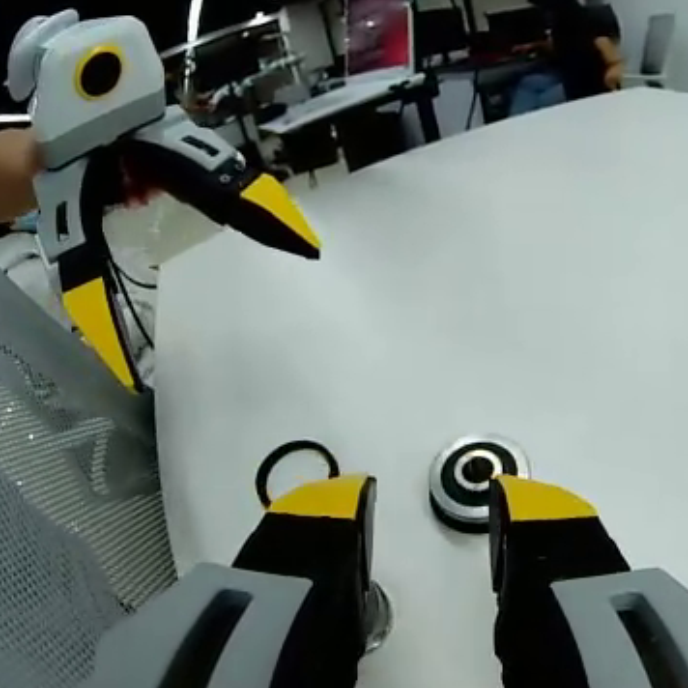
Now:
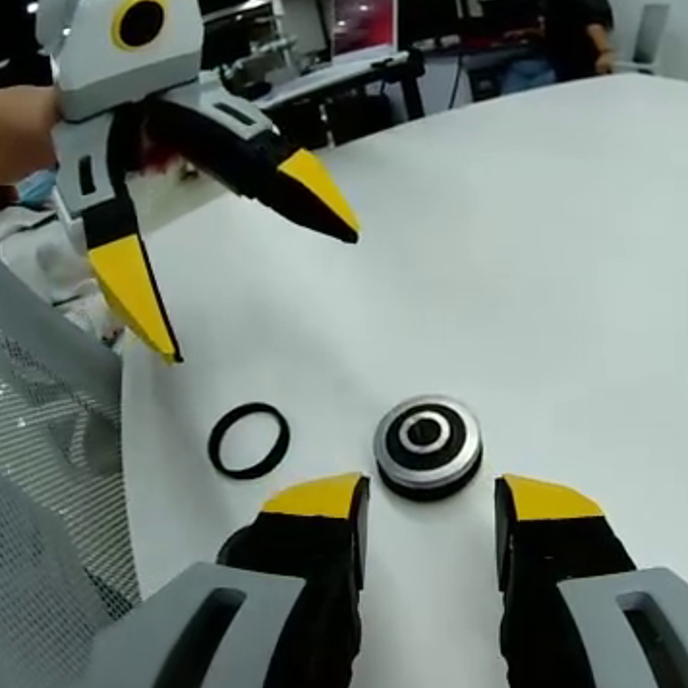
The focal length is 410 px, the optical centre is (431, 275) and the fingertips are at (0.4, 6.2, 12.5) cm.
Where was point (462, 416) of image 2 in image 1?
[513, 454]
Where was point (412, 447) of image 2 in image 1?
[467, 484]
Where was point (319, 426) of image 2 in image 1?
[365, 459]
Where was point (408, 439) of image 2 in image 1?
[463, 477]
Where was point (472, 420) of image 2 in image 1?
[522, 456]
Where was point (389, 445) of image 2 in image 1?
[444, 481]
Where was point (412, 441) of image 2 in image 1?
[467, 479]
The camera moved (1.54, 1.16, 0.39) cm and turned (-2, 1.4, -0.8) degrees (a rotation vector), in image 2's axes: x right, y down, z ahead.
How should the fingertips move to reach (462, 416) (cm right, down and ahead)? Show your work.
Same point in image 1: (513, 454)
Lens distortion: too large to triangulate
Depth by eye: about 15.4 cm
Right of the camera: about 1.2 cm
Down from the camera: about 5.5 cm
From the fingertips = (right, down, depth) - fingertips = (1.2, 5.5, 15.4) - (0.4, 6.2, 12.5) = (0.8, -0.7, 2.9) cm
Would closing now pinch that exact spot? no
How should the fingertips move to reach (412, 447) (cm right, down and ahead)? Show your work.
Same point in image 1: (467, 484)
Lens distortion: too large to triangulate
Depth by eye: about 14.4 cm
Right of the camera: about -0.7 cm
Down from the camera: about 6.4 cm
From the fingertips = (right, down, depth) - fingertips = (-0.7, 6.4, 14.4) - (0.4, 6.2, 12.5) = (-1.1, 0.2, 1.9) cm
Would closing now pinch that exact spot? no
